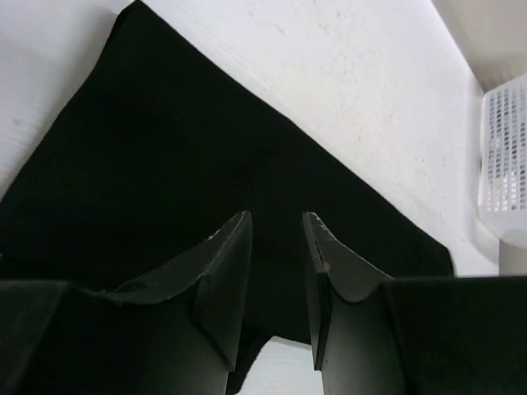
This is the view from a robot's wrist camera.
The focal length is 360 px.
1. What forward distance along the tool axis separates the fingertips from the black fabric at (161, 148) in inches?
2.7 inches
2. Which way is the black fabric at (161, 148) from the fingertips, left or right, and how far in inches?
left: 2.8 inches
